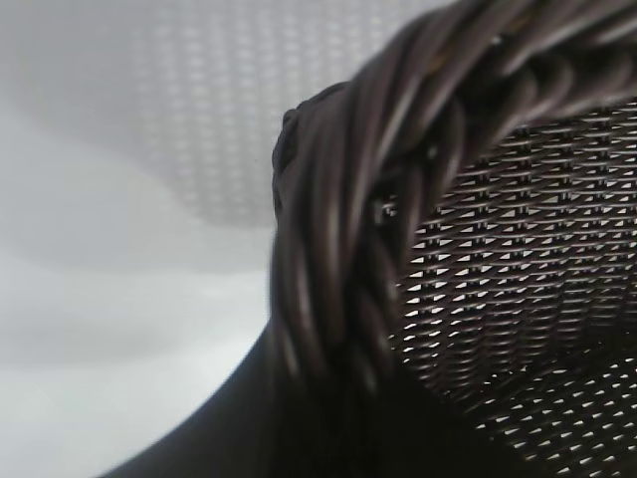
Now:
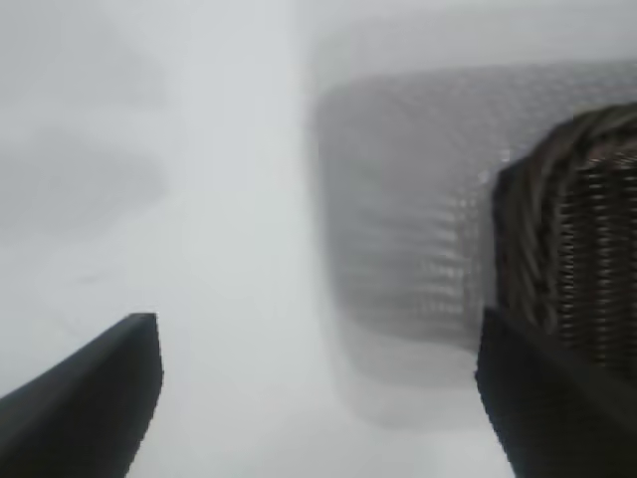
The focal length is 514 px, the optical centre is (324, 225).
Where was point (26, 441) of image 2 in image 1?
on the gripper
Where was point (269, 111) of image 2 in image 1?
out of view
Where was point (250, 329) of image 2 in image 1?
out of view
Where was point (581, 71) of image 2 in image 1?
out of view
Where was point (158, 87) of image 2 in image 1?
out of view
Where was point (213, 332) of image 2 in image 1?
out of view
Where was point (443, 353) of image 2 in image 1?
[119, 281]
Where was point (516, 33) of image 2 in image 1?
out of view
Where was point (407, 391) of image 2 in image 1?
[77, 335]
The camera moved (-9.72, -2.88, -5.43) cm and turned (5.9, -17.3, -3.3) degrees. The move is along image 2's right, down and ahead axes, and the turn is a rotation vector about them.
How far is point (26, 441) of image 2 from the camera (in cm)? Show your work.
In image 1: it moves with the camera, so can't triangulate
Depth by eye ≈ 6.8 cm
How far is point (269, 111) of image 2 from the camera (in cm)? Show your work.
In image 1: out of view, so can't triangulate
Depth by eye ≈ 28.5 cm
